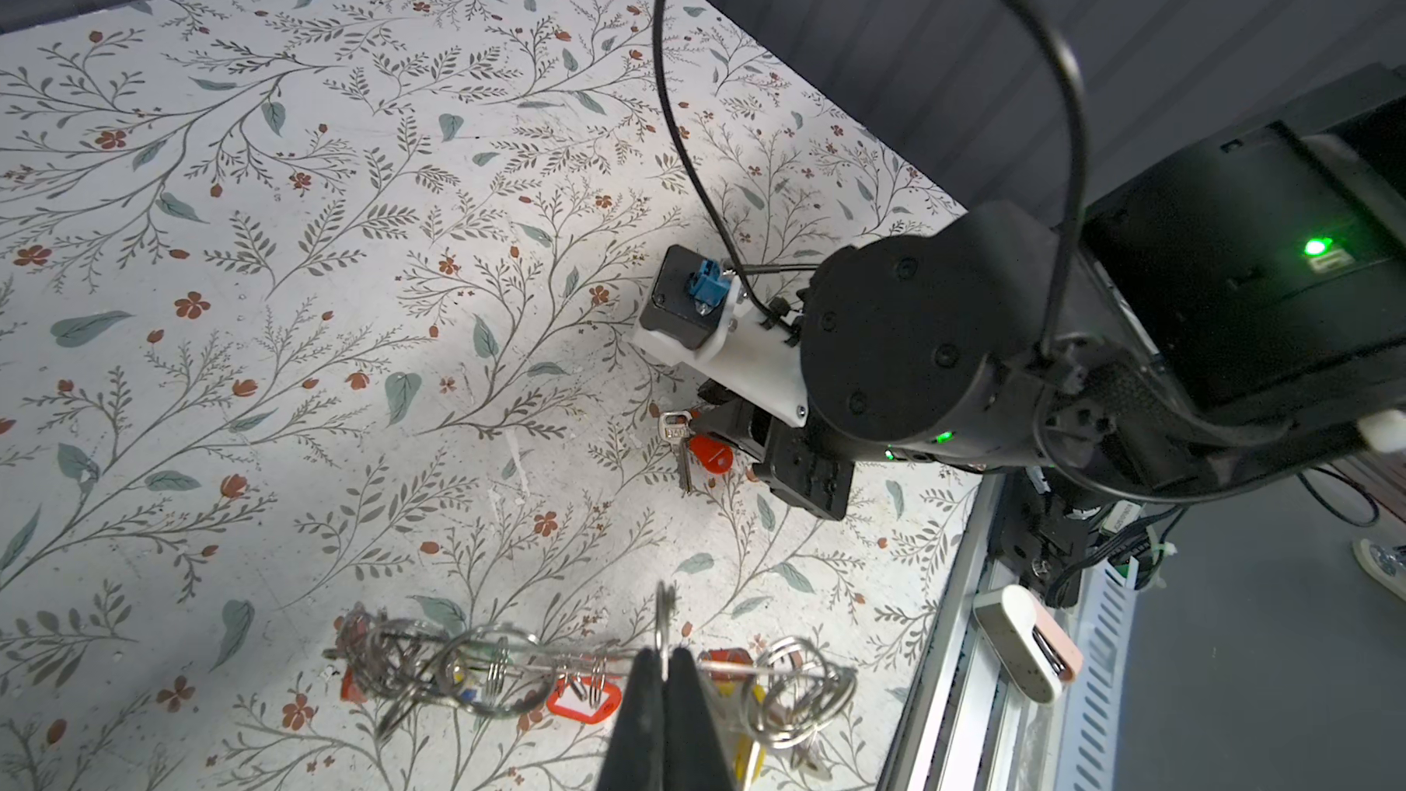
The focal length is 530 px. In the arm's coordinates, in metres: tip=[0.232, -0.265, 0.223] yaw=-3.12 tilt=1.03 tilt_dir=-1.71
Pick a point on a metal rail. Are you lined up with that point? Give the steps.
Metal rail: at (964, 682)
Where the gripper would land, going straight down: (549, 707)
Offset right in the picture ≈ 0.266 m
Offset up in the picture ≈ 0.012 m
Picture right, in the arm's axes = (cos(yaw), sin(yaw)) = (cos(-3.12), sin(-3.12)) = (-1.000, -0.022)
Picture up, in the arm's axes = (-sin(yaw), cos(yaw)) = (0.022, -1.000)
Move = offset right · picture right + offset up · picture up = 0.266 · (-1.000, -0.022) + 0.012 · (0.022, -1.000) = (-0.266, -0.018) m
New position = tip + move = (0.232, -0.265) + (-0.266, -0.018) = (-0.034, -0.283) m
Distance to move = √((-0.266)² + (-0.018)²) = 0.267 m
Lined up (within 0.02 m)? 0.267 ≥ 0.02, so no
